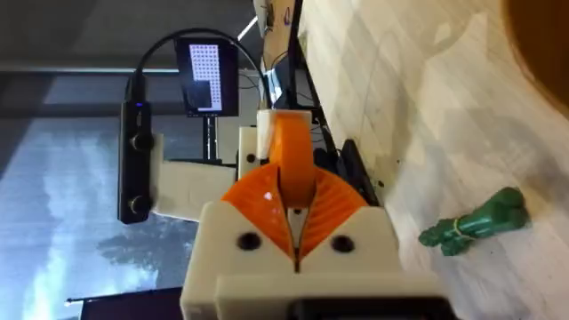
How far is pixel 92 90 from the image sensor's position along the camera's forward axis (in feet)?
9.231

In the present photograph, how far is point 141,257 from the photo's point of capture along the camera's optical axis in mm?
2196

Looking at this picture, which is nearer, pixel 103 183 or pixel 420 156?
pixel 420 156

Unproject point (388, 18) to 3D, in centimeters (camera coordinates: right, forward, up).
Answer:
(12.3, 39.8, 16.8)

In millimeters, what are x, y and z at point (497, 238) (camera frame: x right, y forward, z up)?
(163, 254, -65)

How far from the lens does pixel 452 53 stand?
0.968 feet

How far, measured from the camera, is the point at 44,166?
2.378 metres

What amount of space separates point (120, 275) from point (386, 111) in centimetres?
224.3

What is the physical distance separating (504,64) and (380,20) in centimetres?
21.0

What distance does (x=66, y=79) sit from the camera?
2.824m

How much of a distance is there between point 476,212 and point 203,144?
2548mm

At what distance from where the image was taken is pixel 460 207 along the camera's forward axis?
0.292 m

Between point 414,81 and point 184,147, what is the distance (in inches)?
97.60

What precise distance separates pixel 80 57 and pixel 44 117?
60.1 centimetres

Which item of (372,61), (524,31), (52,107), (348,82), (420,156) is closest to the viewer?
(524,31)

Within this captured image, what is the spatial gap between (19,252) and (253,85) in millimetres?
1836

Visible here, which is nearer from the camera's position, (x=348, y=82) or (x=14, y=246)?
(x=348, y=82)

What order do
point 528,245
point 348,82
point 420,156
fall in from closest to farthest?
point 528,245, point 420,156, point 348,82

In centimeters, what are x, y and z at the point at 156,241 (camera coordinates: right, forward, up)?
(-91.9, 226.7, -59.8)

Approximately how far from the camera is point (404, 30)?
14.37 inches

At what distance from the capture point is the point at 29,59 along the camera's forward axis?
2741 mm

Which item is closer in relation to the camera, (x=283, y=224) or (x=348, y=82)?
(x=283, y=224)

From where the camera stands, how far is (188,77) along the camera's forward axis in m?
1.937
